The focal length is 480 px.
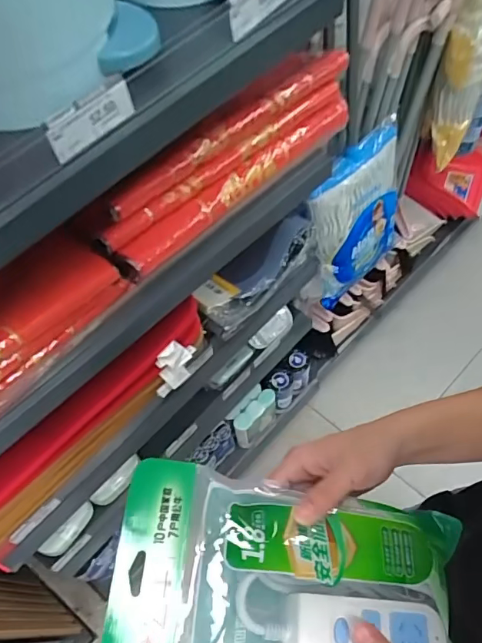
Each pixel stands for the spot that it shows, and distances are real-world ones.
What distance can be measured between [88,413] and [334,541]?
577 mm

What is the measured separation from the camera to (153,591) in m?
0.282

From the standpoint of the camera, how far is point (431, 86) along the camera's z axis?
1.211m

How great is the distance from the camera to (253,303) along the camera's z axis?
99.0 cm

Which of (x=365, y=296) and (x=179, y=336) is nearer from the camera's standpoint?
(x=179, y=336)

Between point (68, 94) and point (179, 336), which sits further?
point (179, 336)

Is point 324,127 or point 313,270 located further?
point 313,270

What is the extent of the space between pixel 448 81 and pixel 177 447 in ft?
3.377

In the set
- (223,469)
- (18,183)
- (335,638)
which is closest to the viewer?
(335,638)

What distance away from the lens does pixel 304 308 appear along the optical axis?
4.684ft

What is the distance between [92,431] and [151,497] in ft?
1.837

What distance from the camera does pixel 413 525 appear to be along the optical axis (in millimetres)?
339

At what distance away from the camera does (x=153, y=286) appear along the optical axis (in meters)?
0.741

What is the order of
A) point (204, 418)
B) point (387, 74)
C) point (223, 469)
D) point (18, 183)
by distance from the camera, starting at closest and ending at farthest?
point (18, 183) → point (387, 74) → point (204, 418) → point (223, 469)

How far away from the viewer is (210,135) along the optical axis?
748mm

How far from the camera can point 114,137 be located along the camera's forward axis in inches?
23.25

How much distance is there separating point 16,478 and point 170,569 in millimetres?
541

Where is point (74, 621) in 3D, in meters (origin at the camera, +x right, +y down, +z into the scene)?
(-0.466, 0.841, 1.196)

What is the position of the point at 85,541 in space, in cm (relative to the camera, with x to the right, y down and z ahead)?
(-34.9, 50.3, 101.6)

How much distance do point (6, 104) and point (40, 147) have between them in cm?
7.5

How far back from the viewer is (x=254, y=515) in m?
0.317

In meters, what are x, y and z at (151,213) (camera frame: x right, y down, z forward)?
(-0.112, -0.123, 0.716)

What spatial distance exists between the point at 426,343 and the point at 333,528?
5.922ft
